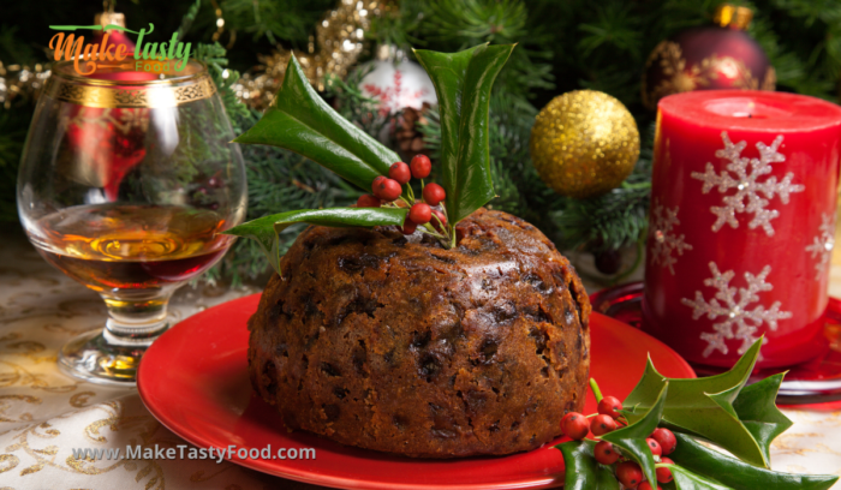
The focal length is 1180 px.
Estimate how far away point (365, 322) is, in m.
0.410
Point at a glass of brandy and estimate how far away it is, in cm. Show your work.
Location: (130, 197)
Endpoints: (113, 382), (147, 63)
Apparent span = sqrt((147 - 113)^2 + (382 - 63)^2) = 321 px
True span: about 13.5 cm
Depth = focal length * true span / apparent span = 1180 * 13.5 / 321 = 49.6 cm
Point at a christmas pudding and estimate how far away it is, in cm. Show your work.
Location: (415, 291)
Endpoints: (292, 60), (476, 453)
Apparent span = sqrt((476 - 292)^2 + (453 - 60)^2) = 434 px
True span: about 15.3 cm
Depth = focal length * true span / apparent span = 1180 * 15.3 / 434 = 41.6 cm
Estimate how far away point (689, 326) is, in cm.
50.4
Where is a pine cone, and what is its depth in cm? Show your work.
Location: (411, 131)
Endpoints: (406, 159), (413, 108)
Apparent span = sqrt((413 - 406)^2 + (159 - 108)^2) = 51 px
True span: about 2.5 cm
Depth = focal length * true span / apparent span = 1180 * 2.5 / 51 = 57.8 cm
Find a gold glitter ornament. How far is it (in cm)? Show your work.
Location: (584, 143)
Endpoints: (535, 166), (634, 121)
Apparent span = sqrt((634 - 535)^2 + (166 - 121)^2) = 109 px
True span: about 5.0 cm
Depth = focal length * true span / apparent span = 1180 * 5.0 / 109 = 54.1 cm
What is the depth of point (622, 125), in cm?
54.3
